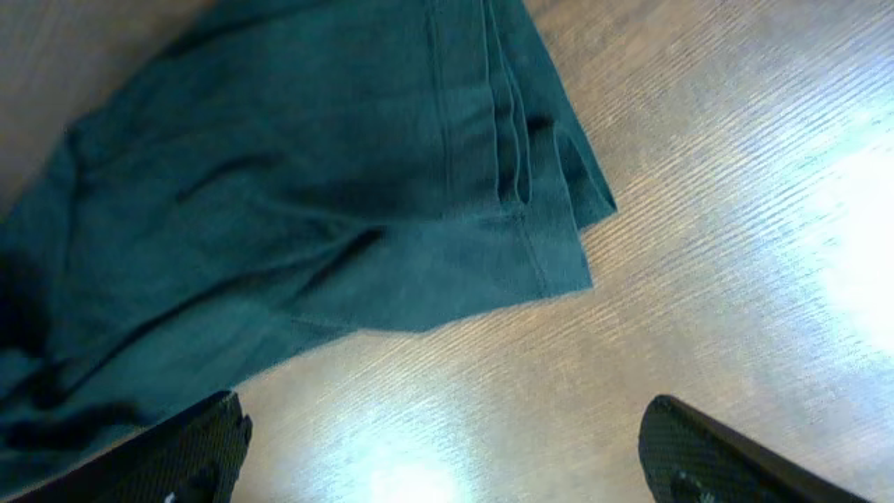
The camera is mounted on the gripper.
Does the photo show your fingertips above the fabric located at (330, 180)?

No

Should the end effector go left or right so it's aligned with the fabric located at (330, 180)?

Left

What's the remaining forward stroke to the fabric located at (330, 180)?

140 millimeters

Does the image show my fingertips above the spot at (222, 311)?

No

